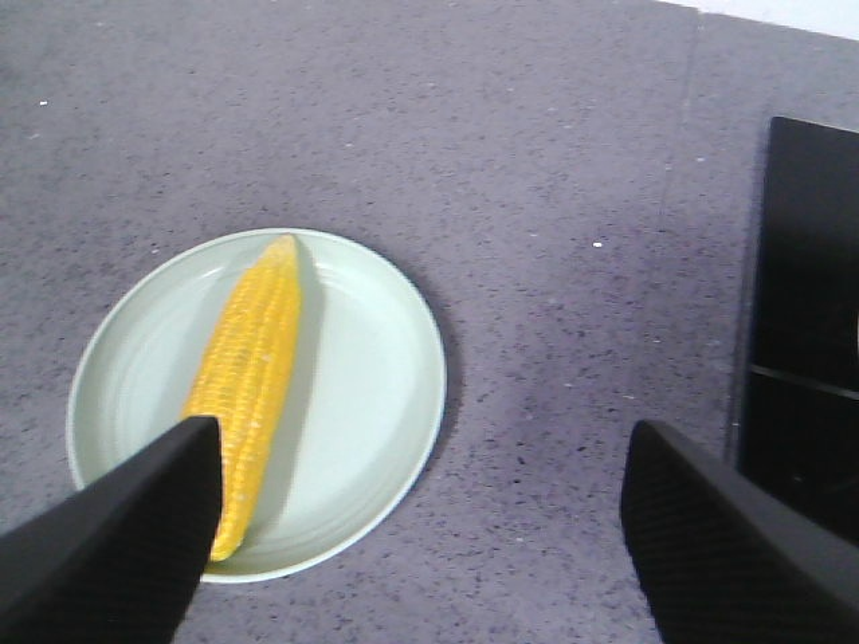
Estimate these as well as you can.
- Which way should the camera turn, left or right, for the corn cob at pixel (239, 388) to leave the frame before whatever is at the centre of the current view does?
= right
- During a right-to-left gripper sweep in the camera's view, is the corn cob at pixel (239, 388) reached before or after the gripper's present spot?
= after
